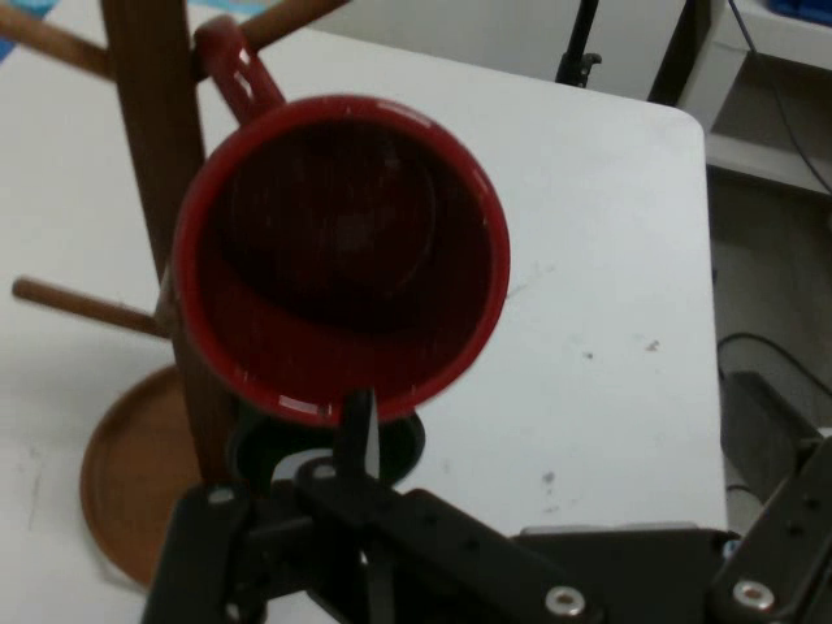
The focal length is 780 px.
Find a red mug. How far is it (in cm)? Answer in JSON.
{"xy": [342, 243], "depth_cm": 31.4}
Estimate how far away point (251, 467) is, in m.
0.353
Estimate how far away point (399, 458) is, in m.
0.360
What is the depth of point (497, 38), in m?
1.144
